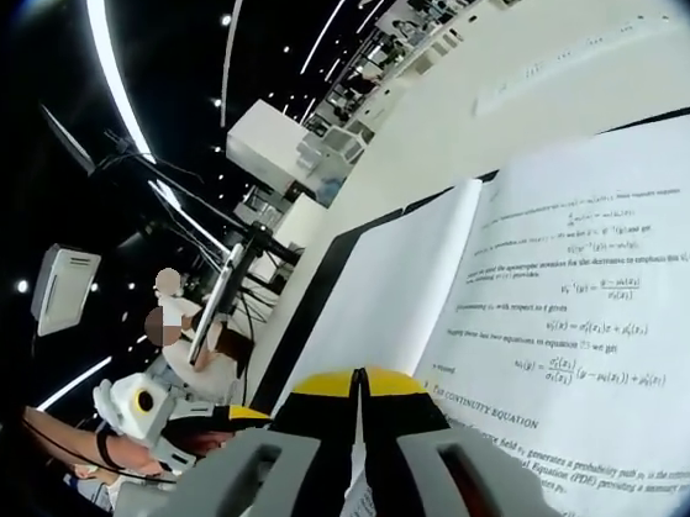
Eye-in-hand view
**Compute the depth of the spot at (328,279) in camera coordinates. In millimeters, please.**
326 mm

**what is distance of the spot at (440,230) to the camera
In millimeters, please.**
158 mm

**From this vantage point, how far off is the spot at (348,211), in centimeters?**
43.7 cm

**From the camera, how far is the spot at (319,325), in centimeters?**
26.7 cm

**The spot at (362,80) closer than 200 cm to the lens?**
No

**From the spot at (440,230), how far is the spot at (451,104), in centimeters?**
26.5 cm

